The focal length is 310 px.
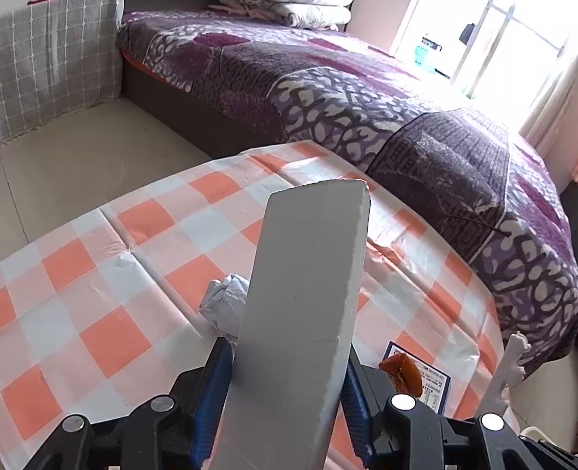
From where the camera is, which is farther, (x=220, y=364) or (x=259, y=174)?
(x=259, y=174)

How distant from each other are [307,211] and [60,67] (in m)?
1.288

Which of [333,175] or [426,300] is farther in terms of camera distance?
[333,175]

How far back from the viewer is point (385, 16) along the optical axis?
2.042m

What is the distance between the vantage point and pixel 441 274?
0.425 m

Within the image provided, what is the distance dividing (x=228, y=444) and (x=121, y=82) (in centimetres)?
141.2

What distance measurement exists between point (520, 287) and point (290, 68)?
700 mm

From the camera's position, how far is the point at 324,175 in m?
0.511

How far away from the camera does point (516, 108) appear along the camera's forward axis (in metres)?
1.813

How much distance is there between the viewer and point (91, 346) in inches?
9.21

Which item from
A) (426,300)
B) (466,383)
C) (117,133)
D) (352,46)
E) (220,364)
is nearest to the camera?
(220,364)

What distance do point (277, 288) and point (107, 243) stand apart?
0.293 meters

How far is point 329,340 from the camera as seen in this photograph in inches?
3.54

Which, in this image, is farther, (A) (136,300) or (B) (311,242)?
(A) (136,300)

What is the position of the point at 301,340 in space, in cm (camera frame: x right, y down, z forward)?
(0.4, 3.4, 9.5)

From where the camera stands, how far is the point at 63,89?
34.46 inches

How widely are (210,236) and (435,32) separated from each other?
3.338 metres

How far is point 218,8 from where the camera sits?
1411 mm

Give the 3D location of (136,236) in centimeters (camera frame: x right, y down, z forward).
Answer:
(-18.0, -0.1, 33.4)

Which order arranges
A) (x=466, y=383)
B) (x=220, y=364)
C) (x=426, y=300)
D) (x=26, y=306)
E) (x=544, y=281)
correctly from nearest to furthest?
(x=220, y=364)
(x=26, y=306)
(x=466, y=383)
(x=426, y=300)
(x=544, y=281)

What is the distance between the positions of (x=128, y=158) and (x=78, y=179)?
178mm

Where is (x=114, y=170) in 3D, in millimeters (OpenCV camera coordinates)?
(-520, -209, 809)

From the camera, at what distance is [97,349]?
234 mm
